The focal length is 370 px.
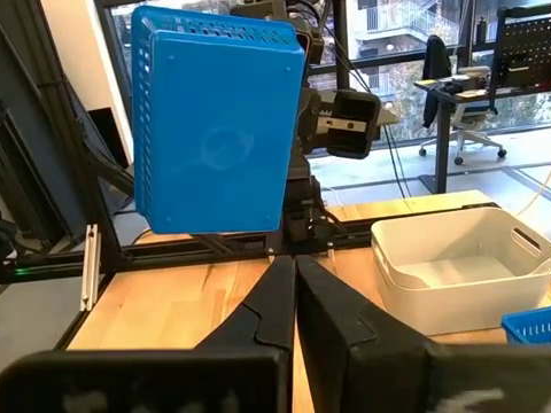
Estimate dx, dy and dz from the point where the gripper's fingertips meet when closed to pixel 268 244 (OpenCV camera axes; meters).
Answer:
(-0.020, 0.052, 0.575)

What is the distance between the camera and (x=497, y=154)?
11.123 feet

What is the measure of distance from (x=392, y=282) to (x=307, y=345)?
411 mm

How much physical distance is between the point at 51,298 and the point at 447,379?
251.0cm

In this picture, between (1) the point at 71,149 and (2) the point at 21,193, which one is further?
(2) the point at 21,193

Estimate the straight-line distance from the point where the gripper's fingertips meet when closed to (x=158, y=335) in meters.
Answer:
0.490

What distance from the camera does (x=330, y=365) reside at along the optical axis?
6.9cm

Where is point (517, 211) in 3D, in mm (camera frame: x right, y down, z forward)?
(1570, 33, 2461)

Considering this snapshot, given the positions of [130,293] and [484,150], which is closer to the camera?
[130,293]

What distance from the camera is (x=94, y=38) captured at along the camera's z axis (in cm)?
302.5

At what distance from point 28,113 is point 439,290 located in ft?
9.505

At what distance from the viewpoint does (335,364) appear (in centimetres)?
6.6

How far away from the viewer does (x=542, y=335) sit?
0.414 m

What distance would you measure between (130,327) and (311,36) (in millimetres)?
477

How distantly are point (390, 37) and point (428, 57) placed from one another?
1.362 ft

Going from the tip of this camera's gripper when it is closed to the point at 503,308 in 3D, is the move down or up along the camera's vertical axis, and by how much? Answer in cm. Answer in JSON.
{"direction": "down", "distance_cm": 10.6}

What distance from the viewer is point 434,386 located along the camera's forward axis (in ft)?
0.120

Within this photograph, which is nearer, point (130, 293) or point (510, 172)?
point (130, 293)

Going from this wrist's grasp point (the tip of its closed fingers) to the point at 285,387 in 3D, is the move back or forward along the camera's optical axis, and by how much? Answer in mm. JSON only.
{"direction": "back", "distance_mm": 73}

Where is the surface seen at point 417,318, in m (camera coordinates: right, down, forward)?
(0.174, 0.137, 0.462)

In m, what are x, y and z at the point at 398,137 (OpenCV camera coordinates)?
(1.180, -0.666, 3.602)

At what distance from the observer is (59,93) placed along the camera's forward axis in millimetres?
567

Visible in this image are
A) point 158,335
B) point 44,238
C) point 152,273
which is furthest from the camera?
point 44,238

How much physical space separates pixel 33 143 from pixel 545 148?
13.570ft

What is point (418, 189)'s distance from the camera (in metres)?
2.929

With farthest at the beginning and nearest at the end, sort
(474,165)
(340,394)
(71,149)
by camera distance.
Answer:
(474,165) > (71,149) > (340,394)

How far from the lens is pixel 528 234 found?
1.722ft
